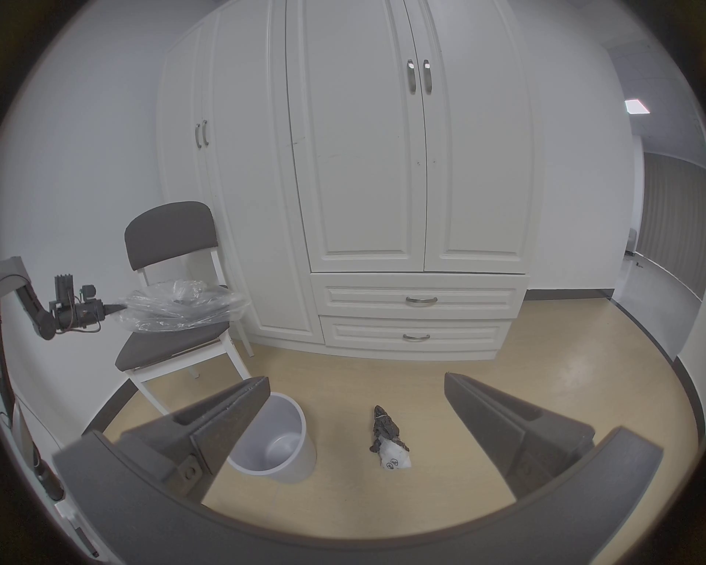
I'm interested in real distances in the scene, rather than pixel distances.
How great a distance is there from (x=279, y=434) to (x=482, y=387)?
719mm

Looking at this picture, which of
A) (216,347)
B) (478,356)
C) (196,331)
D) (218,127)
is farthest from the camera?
(478,356)

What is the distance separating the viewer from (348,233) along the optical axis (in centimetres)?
60.4

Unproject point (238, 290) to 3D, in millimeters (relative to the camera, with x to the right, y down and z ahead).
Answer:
(-540, 31, 813)

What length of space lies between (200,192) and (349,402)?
3.457ft

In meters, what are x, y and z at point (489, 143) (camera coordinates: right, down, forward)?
(0.391, -0.400, 0.394)

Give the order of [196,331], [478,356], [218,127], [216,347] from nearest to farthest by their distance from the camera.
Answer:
1. [196,331]
2. [216,347]
3. [218,127]
4. [478,356]

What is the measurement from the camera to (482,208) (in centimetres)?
48.5

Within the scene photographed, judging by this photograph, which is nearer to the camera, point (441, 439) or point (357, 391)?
point (441, 439)

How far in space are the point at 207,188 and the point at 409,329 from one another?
3.290 ft

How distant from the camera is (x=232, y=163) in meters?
0.551

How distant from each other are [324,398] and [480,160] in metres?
0.979

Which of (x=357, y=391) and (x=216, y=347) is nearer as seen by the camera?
(x=216, y=347)

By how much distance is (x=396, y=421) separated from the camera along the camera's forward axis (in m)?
0.574

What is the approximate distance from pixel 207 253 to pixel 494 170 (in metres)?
1.157

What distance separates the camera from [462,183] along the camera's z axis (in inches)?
18.44

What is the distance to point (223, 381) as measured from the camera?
2.441 ft

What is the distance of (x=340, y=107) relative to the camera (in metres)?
0.428

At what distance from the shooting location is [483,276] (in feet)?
1.845

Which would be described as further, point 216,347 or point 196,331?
point 216,347

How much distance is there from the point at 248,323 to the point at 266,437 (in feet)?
1.903

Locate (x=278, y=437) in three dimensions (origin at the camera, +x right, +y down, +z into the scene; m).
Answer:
(-0.255, 0.527, 0.514)

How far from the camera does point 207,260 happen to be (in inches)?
30.39
